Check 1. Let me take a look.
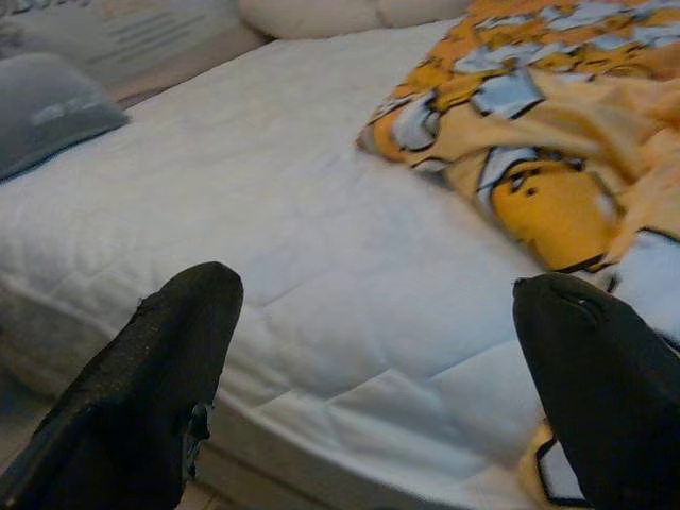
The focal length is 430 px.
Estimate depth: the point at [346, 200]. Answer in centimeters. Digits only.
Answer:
52.7
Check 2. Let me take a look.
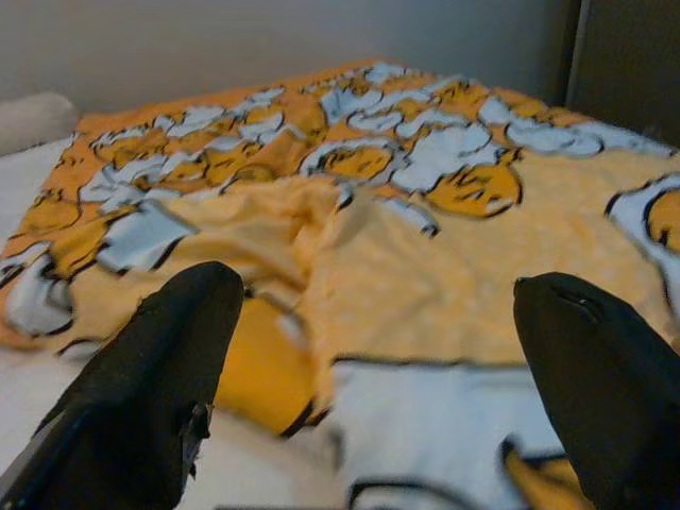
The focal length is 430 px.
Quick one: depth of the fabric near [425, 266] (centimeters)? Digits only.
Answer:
38.3
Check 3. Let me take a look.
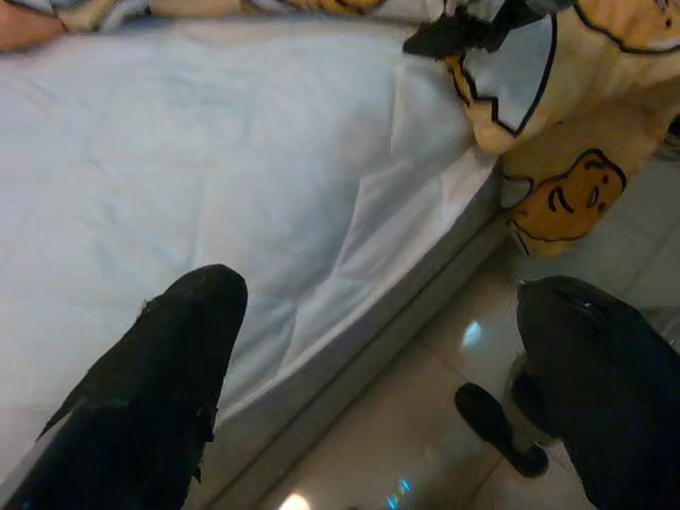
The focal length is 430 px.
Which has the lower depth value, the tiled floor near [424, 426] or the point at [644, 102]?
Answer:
point at [644, 102]
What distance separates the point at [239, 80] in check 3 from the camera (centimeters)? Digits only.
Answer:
36.2
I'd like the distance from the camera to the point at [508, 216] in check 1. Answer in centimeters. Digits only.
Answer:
38.5
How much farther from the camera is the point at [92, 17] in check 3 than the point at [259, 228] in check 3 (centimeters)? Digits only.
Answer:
5.2
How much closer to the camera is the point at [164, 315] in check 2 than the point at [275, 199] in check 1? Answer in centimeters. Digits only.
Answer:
49.7
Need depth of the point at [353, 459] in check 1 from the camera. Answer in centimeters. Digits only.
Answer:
39.0
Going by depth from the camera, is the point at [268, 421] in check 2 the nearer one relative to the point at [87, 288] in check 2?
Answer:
Yes
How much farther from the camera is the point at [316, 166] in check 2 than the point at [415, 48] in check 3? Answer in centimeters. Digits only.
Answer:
32.2
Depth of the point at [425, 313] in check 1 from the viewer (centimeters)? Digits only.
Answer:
36.9
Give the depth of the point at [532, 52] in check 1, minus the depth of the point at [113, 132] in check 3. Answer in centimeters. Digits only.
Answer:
45.1
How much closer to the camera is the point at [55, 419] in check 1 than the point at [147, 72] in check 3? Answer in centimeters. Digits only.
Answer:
31.3
